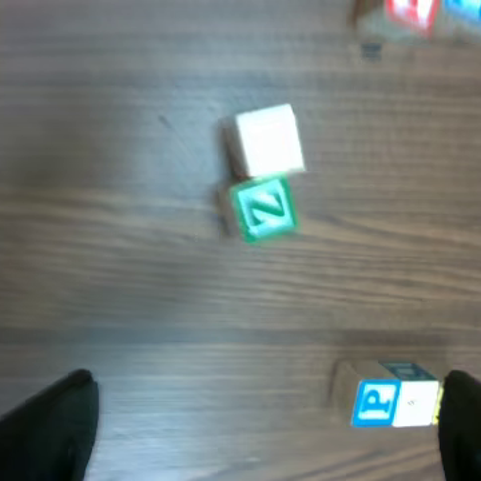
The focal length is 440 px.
The whitish block at (x=265, y=132) lies at roughly 8.5 inches from the camera.
Measured across, the cube at (x=262, y=199) comes to 1.2 inches.
